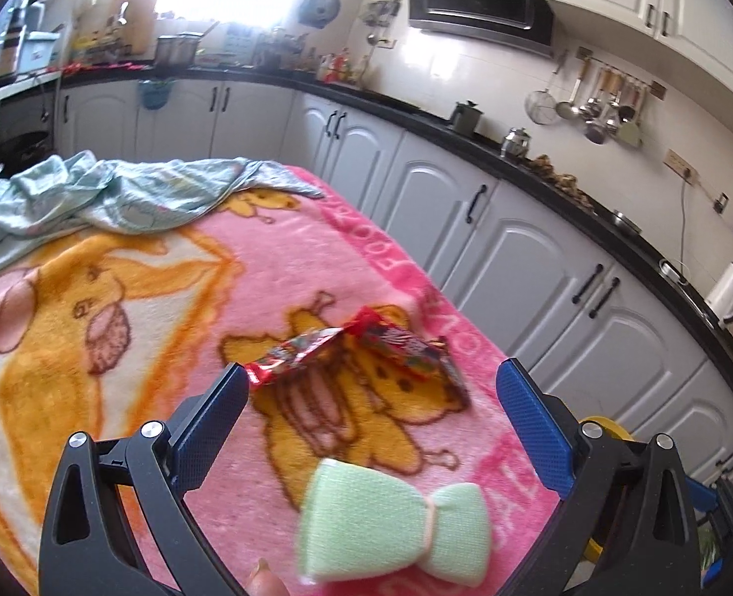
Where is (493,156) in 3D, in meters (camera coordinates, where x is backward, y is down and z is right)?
(-0.739, -0.396, 0.358)

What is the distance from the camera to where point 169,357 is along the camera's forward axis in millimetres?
210

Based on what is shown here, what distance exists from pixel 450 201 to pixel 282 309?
2.493ft

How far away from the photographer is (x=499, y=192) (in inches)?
30.18

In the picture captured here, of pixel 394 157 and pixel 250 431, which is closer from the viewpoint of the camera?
pixel 250 431

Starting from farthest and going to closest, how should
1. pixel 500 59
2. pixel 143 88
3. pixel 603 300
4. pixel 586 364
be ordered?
pixel 500 59
pixel 143 88
pixel 586 364
pixel 603 300

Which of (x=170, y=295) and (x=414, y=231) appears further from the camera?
(x=414, y=231)

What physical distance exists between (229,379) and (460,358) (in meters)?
0.28

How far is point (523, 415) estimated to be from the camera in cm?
8.7

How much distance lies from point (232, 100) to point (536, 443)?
5.438 ft

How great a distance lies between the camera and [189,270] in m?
0.29

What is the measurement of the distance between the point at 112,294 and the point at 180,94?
133.1cm

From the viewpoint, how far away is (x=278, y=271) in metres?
0.34

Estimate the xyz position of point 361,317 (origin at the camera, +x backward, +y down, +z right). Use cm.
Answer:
(-29.0, 1.9, -0.5)

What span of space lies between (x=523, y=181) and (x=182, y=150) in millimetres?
1466

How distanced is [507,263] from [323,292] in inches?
25.77

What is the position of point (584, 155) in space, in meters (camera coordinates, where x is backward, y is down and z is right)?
(-0.934, -0.586, 0.918)

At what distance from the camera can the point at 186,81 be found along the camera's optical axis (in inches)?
37.32

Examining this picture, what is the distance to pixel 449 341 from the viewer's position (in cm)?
35.0

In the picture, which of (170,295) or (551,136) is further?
(551,136)

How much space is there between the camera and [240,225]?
0.39 meters

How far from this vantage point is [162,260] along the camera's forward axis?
28.5 cm

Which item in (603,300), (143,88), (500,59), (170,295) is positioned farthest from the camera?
(500,59)
